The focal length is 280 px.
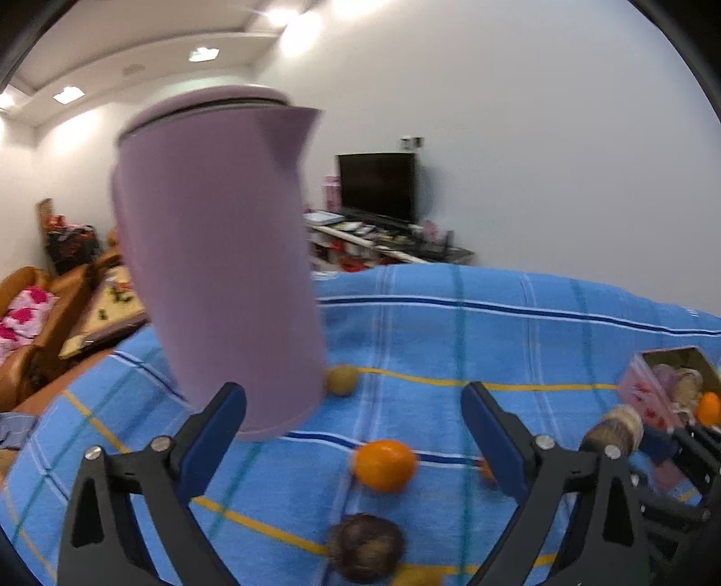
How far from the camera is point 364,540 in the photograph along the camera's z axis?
0.334 ft

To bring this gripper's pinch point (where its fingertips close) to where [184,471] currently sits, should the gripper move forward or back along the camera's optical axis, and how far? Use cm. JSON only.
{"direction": "back", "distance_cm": 7.4}

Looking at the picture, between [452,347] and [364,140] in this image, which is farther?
[364,140]

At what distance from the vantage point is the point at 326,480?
0.510 feet

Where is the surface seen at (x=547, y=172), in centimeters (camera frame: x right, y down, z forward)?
(91.7, -63.8, 94.2)

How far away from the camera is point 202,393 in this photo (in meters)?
0.164

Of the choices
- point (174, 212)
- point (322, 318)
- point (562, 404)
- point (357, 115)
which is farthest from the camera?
point (357, 115)

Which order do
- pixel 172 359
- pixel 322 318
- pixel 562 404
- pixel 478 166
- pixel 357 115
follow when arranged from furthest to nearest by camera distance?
1. pixel 357 115
2. pixel 478 166
3. pixel 322 318
4. pixel 562 404
5. pixel 172 359

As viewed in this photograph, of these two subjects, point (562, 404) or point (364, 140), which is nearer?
point (562, 404)

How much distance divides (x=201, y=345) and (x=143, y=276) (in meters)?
0.056

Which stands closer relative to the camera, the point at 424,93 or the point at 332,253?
the point at 424,93

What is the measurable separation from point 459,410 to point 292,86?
132.49 inches

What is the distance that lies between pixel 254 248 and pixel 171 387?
17.9 centimetres

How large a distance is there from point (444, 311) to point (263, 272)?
181mm

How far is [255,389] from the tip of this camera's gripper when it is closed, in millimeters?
75

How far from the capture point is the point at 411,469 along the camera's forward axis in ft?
0.465

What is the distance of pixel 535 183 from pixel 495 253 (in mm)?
463

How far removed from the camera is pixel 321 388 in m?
0.212

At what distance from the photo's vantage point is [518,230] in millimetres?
1190

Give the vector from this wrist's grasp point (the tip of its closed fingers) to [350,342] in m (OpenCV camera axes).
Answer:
(-0.002, -0.001, 0.142)

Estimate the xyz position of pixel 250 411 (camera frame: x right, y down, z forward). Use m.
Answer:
(-0.071, 0.071, 0.172)

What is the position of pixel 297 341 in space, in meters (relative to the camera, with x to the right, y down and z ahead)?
(-0.036, 0.022, 0.179)

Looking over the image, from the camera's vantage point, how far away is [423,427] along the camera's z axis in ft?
0.616

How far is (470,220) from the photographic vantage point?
4.623 feet

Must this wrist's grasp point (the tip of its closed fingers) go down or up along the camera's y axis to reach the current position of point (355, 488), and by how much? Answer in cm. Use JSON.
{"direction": "down", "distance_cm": 8.1}

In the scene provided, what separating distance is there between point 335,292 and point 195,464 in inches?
9.72

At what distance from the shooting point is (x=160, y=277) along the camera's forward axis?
0.124 meters
